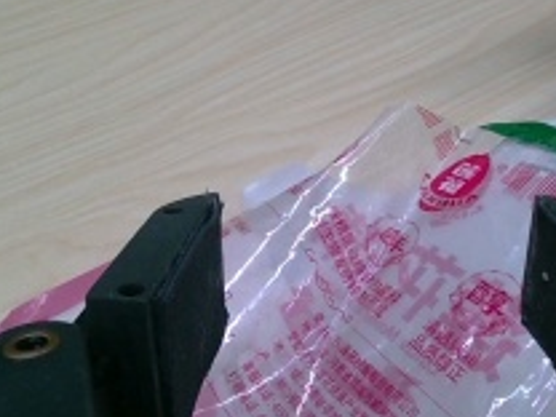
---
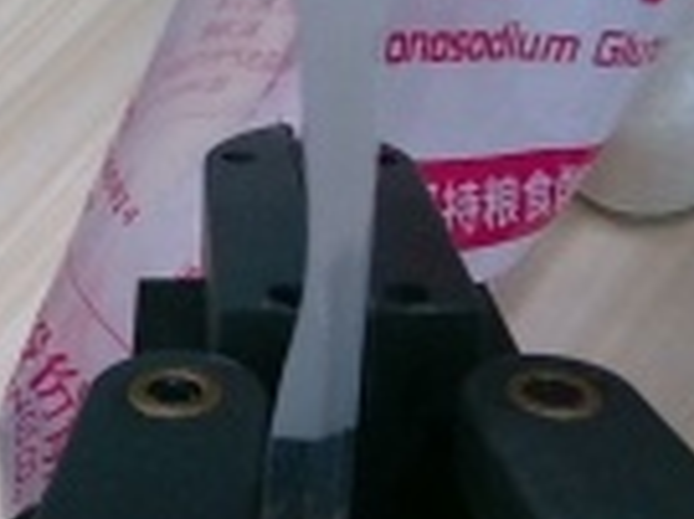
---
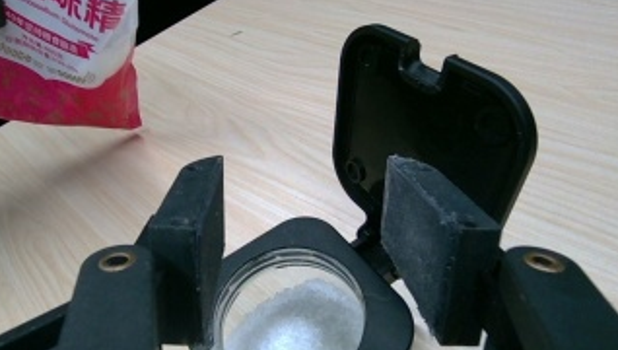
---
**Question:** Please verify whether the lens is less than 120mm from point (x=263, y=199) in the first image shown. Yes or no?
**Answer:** No.

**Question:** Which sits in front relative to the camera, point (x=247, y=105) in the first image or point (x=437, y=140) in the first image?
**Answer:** Point (x=437, y=140) in the first image.

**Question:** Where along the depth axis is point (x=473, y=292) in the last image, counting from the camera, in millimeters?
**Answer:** 76mm.

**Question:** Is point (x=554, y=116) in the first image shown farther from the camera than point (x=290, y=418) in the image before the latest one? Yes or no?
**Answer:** Yes.

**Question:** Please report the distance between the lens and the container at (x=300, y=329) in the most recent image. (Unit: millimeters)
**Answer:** 174mm.

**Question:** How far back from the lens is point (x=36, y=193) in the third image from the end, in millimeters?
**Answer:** 270mm.

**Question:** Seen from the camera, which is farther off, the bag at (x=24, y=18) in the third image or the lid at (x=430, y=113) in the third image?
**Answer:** The bag.

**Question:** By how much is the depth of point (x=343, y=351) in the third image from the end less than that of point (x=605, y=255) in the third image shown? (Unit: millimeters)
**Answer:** 81mm.

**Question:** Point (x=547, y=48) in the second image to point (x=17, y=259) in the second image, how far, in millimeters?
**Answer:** 154mm.

